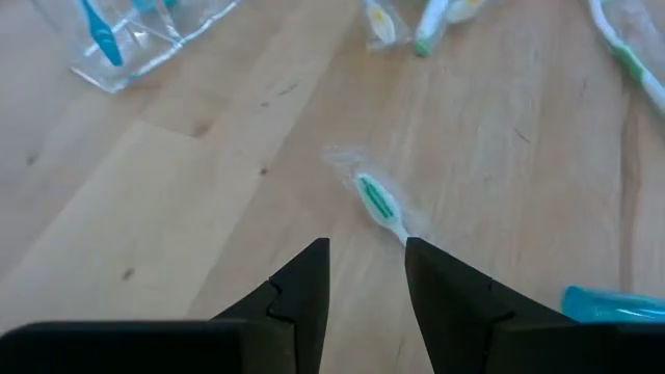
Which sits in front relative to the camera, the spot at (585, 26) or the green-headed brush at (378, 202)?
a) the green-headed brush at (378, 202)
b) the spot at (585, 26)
a
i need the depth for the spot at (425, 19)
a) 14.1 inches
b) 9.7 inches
b
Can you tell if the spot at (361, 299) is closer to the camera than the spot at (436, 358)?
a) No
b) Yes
a
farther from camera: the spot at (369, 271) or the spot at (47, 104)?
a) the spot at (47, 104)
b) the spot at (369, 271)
a
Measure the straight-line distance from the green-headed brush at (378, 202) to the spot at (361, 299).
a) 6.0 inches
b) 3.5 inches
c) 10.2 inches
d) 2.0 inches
d
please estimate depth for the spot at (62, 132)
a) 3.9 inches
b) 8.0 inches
b
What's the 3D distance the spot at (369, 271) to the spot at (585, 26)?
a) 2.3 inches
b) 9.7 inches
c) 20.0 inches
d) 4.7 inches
b
